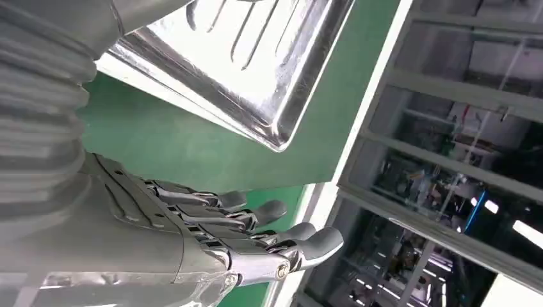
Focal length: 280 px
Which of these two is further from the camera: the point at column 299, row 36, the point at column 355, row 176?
point at column 355, row 176
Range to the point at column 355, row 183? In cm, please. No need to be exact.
303
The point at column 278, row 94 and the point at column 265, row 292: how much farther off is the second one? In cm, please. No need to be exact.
54
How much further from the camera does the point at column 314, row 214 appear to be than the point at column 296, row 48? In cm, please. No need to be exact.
256
